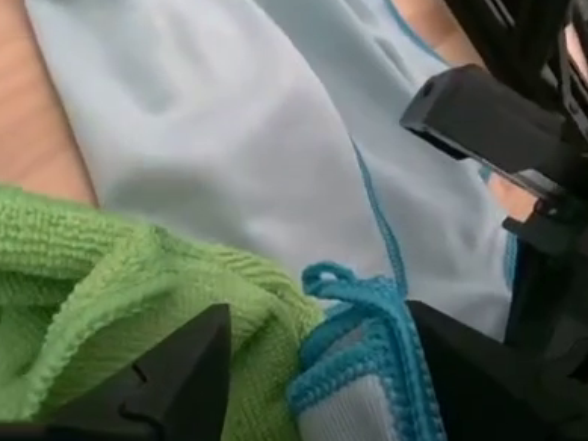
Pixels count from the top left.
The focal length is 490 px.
1. The blue hem at (402, 372) is how far from the spot at (159, 218)?
Options: 36.1cm | 8.7cm | 17.7cm | 73.5cm
8.7cm
2. Does the spot at (254, 85) appear deeper in the image than the blue hem at (402, 372)?
Options: No | Yes
Yes
3. The spot at (159, 218) and the spot at (73, 364): which is further from the camera?
Options: the spot at (159, 218) | the spot at (73, 364)
the spot at (159, 218)
4. How much distance lies between the spot at (56, 323) and the spot at (24, 342), point to point?
Options: 1.0cm | 0.5cm | 2.1cm | 4.4cm
2.1cm
5. The spot at (167, 49) vs the spot at (313, 438): how much deeper into the scene is the first?
Options: 3.1cm | 5.5cm | 1.0cm | 1.7cm
5.5cm
